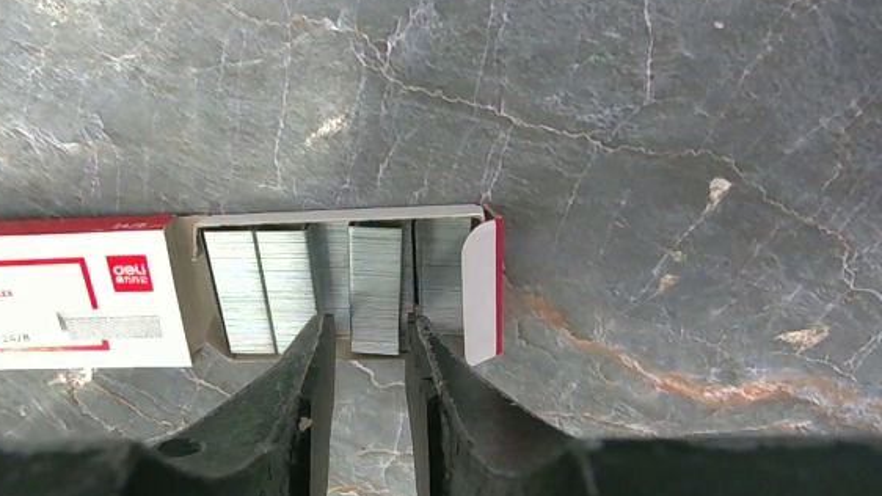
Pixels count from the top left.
What's the fingertip-to-target distance if the target is the slid-open box at pixel <82, 292>?
(A) 34.2 cm
(B) 7.1 cm
(C) 3.2 cm
(D) 15.6 cm
(B)
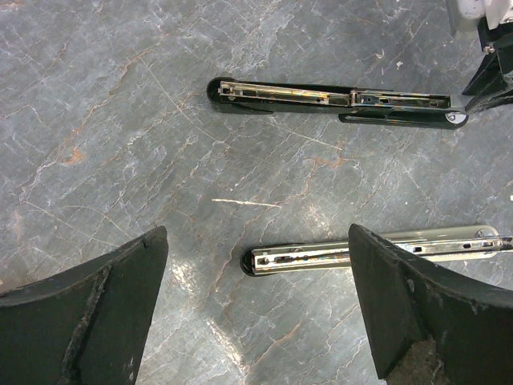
What's the fingertip-to-target distance if the target is the long silver metal bar at pixel <469, 242>?
(A) 58.3 cm
(B) 27.3 cm
(C) 124.5 cm
(B)
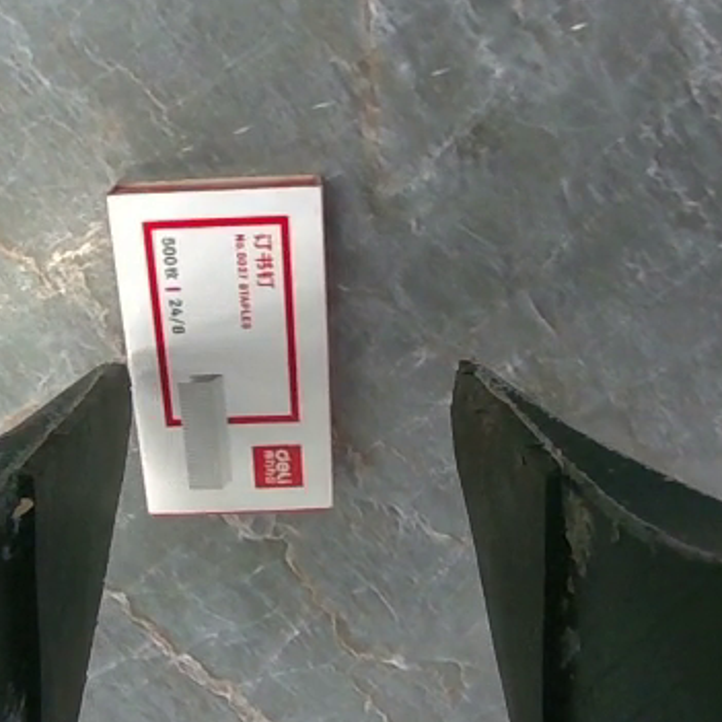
What's the fingertip-to-target distance if the target is the slid-open box at pixel <219, 258>?
(A) 0.9 cm
(B) 4.6 cm
(C) 2.7 cm
(D) 1.5 cm
(C)
